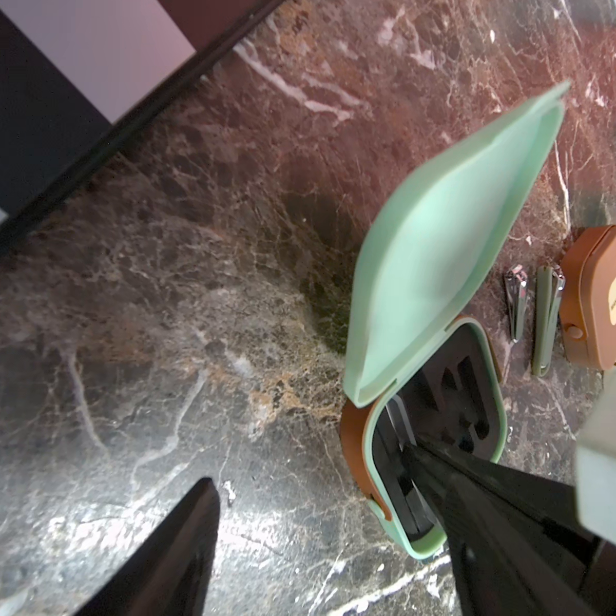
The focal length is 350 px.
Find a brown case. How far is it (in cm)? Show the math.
Position in the image: (599, 306)
Edge pixels: (598, 227), (598, 368)
Apparent size = 368 - 227 = 141 px
True size ≈ 11.9 cm
Depth = focal length · true size / apparent size = 350 · 11.9 / 141 = 29.5 cm
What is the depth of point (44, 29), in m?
0.081
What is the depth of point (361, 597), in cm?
19.4
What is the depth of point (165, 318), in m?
0.127
